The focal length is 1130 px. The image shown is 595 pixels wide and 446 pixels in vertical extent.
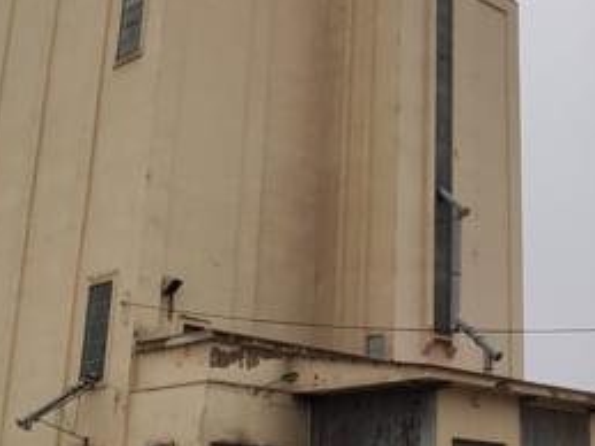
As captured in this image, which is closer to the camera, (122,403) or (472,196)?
(122,403)

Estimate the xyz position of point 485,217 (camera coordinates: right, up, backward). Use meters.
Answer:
(6.09, 0.21, -37.03)

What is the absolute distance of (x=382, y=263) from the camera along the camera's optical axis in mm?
29586

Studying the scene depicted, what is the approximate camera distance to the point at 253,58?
103ft

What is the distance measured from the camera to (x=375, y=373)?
24.0 m

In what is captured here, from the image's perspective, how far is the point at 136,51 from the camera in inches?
1172

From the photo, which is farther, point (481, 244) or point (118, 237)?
point (481, 244)

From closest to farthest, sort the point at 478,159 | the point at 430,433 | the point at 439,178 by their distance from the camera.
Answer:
the point at 430,433 → the point at 439,178 → the point at 478,159

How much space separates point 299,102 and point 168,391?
10632mm

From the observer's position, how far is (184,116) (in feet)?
95.3

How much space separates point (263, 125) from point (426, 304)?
6518 mm

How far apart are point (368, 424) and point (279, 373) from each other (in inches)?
101

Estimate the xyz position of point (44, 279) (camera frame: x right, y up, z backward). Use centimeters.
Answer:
(-689, -152, -3080)

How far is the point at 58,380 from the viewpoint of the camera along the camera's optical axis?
28.9m

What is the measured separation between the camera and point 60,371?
28.9m

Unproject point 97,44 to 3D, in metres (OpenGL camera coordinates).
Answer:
(-5.67, 5.05, -31.68)

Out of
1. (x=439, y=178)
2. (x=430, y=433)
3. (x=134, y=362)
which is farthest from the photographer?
(x=439, y=178)

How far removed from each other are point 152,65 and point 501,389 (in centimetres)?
1207

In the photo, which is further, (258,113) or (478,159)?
(478,159)

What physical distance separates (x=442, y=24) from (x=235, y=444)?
46.7ft

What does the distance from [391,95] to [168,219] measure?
7113 millimetres

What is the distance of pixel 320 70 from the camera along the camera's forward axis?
109ft

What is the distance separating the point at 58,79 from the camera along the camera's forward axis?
33189 millimetres
